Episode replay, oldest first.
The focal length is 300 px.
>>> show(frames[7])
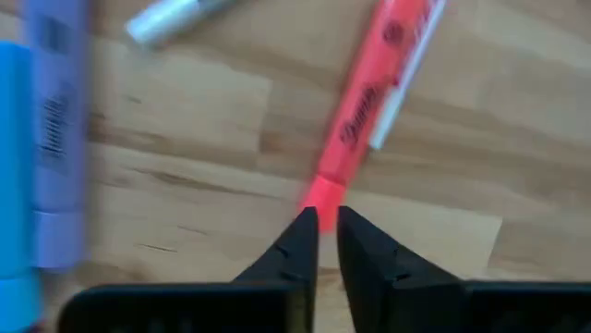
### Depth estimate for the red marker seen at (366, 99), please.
It's about 133 millimetres away.

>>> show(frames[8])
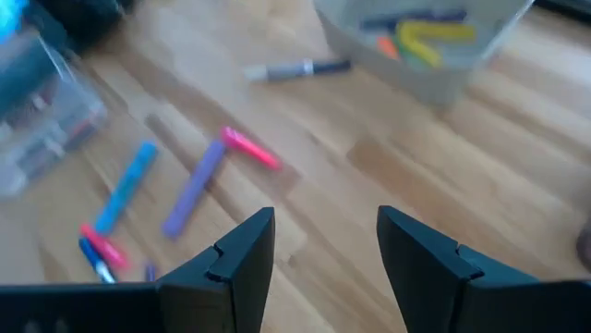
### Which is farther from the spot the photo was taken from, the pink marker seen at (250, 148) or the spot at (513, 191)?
The pink marker seen at (250, 148) is the farther one.

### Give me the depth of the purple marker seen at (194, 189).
It's roughly 349 millimetres from the lens.

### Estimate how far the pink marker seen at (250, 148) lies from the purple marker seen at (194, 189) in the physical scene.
Roughly 81 millimetres in a straight line.

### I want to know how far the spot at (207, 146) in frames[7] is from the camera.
It's about 141 millimetres away.

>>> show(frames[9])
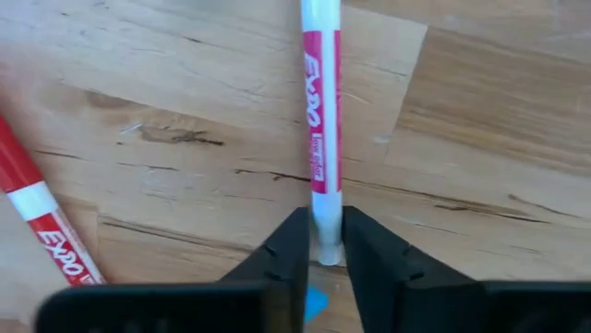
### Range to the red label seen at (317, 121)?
It's about 80 millimetres away.

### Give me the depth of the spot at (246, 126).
Approximately 92 millimetres.

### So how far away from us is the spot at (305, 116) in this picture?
90 millimetres or so.

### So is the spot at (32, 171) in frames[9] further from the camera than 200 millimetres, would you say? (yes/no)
No.

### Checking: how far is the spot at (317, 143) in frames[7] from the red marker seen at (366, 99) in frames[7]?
Somewhere around 31 millimetres.

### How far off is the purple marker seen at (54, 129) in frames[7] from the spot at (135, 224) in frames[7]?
It comes to 53 millimetres.

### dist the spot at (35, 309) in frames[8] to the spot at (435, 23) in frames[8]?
It's about 416 millimetres.

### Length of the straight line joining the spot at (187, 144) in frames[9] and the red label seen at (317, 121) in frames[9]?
My estimate is 43 millimetres.

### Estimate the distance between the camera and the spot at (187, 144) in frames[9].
Roughly 94 millimetres.

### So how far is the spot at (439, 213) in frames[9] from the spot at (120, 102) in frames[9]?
That's roughly 107 millimetres.

